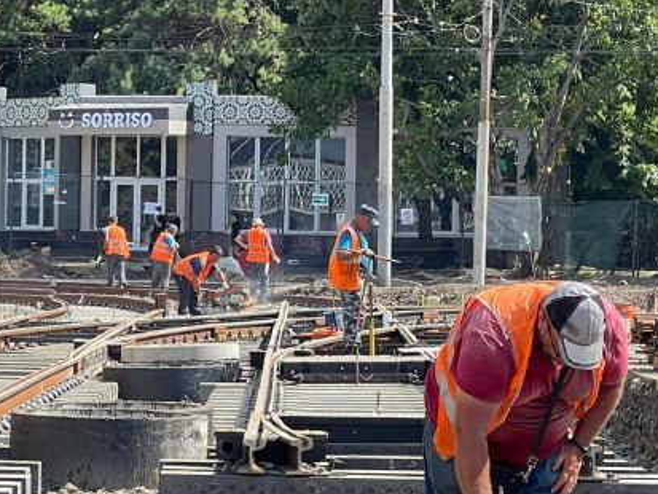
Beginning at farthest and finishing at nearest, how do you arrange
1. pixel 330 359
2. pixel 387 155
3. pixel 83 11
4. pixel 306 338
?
pixel 83 11
pixel 387 155
pixel 306 338
pixel 330 359

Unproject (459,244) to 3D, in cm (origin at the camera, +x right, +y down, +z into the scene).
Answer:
(378, -7, 5274)

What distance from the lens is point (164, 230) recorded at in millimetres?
35260

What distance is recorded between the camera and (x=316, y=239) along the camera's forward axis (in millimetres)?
54441

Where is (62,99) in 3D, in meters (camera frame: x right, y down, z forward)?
(-8.68, -4.81, 59.20)

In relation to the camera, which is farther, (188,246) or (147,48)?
(147,48)

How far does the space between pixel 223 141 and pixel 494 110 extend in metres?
12.6

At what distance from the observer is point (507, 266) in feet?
160

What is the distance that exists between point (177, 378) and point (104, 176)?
43.7 metres

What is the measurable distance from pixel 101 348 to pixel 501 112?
27931 millimetres

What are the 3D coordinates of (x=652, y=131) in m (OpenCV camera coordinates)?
(8.12, -2.90, 45.87)

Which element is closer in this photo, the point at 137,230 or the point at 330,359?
the point at 330,359

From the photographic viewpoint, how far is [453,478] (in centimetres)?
588

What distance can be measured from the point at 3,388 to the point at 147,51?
51417mm

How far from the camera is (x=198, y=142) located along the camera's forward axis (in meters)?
57.0

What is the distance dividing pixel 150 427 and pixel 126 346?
26.4 ft

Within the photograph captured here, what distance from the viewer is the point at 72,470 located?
10860 millimetres

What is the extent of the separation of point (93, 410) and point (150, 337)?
9.41 m

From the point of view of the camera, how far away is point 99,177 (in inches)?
2278

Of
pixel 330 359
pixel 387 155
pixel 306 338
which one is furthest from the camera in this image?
pixel 387 155

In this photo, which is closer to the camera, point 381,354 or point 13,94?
point 381,354

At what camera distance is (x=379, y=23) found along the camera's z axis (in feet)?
157

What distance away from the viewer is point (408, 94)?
4828cm
